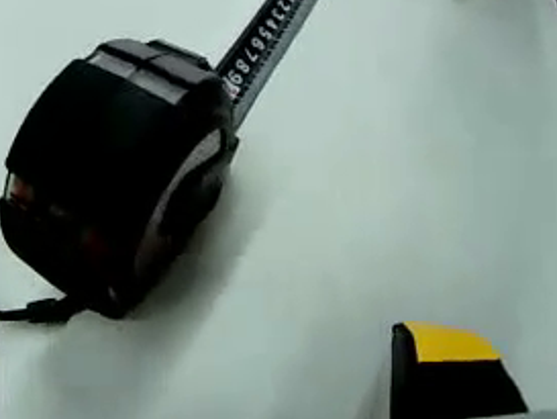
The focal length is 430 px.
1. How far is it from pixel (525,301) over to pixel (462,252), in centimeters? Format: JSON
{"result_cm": 4.7}
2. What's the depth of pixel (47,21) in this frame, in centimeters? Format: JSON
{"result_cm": 21.1}
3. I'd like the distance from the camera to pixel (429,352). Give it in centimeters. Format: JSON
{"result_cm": 10.1}
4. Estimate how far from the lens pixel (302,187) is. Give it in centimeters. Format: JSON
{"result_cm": 19.7}
